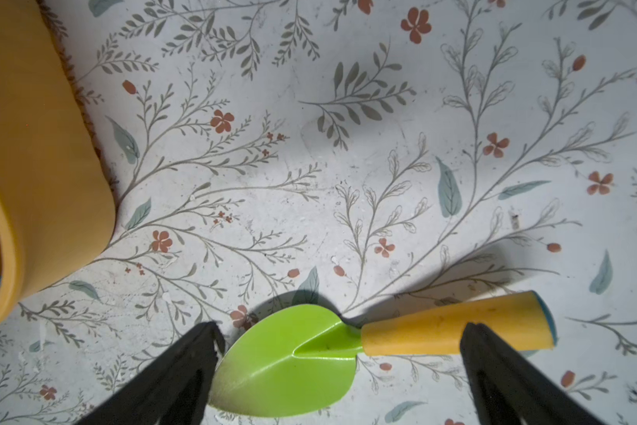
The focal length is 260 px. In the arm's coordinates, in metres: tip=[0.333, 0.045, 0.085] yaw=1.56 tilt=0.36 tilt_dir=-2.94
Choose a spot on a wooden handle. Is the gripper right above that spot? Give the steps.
Wooden handle: at (428, 332)
Going straight down, the gripper lands at: (354, 254)
Offset right in the image ≈ 0.044 m
Offset up in the image ≈ -0.032 m
Image right, in the arm's axes = (cos(yaw), sin(yaw)) = (cos(1.56), sin(1.56)) = (0.011, 1.000)
Image up, in the arm's axes = (-sin(yaw), cos(yaw)) = (-1.000, 0.011)
Move = offset right × image right + offset up × image up = 0.044 × (0.011, 1.000) + (-0.032) × (-1.000, 0.011) = (0.032, 0.044) m
Goal = tip + move = (0.333, 0.045) + (0.032, 0.044) = (0.365, 0.089) m
Length of the move = √(0.032² + 0.044²) = 0.054 m
Lined up (within 0.02 m)? 0.054 ≥ 0.02, so no
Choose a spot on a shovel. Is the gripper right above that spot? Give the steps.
Shovel: at (285, 371)
Going straight down, the gripper lands at: (354, 254)
Offset right in the image ≈ -0.046 m
Offset up in the image ≈ -0.081 m
Image right, in the arm's axes = (cos(yaw), sin(yaw)) = (cos(1.56), sin(1.56)) = (0.011, 1.000)
Image up, in the arm's axes = (-sin(yaw), cos(yaw)) = (-1.000, 0.011)
Move = offset right × image right + offset up × image up = -0.046 × (0.011, 1.000) + (-0.081) × (-1.000, 0.011) = (0.080, -0.047) m
Goal = tip + move = (0.333, 0.045) + (0.080, -0.047) = (0.413, -0.002) m
Length of the move = √(0.080² + (-0.047)²) = 0.093 m
Lined up (within 0.02 m)? 0.093 ≥ 0.02, so no
